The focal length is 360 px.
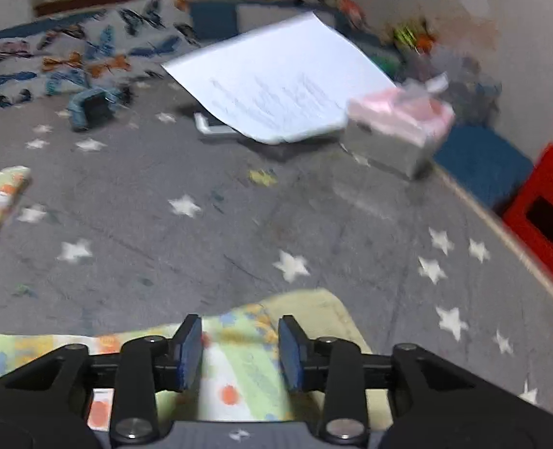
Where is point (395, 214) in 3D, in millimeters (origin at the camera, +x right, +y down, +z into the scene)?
(97, -9, 284)

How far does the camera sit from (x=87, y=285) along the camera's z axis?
0.192 metres

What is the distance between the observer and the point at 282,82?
0.405 m

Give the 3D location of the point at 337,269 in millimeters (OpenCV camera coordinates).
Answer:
(39, 28, 227)

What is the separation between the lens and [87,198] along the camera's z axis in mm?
259

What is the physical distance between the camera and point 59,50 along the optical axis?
137.5cm

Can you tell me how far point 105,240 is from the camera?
0.737 ft

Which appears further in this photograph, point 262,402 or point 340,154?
point 340,154

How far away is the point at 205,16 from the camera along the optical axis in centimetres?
168.4

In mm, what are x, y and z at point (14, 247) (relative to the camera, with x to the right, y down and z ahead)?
(-185, 16, 206)

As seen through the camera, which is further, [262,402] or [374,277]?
[374,277]

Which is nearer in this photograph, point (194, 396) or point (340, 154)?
point (194, 396)

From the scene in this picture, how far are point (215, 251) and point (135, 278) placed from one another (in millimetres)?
54

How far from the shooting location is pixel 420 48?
1604 mm

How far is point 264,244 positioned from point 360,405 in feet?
0.584

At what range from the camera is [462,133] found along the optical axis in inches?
52.37

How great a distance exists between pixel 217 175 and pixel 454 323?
0.218m

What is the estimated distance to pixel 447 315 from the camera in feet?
0.671

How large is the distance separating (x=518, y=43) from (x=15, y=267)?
181.1cm

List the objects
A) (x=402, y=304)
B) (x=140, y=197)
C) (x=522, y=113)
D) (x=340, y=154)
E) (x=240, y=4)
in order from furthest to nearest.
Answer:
(x=240, y=4) → (x=522, y=113) → (x=340, y=154) → (x=140, y=197) → (x=402, y=304)

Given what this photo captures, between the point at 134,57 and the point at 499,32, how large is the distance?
5.779ft

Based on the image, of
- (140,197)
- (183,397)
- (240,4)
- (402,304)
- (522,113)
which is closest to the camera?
(183,397)

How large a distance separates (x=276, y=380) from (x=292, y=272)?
0.078 meters
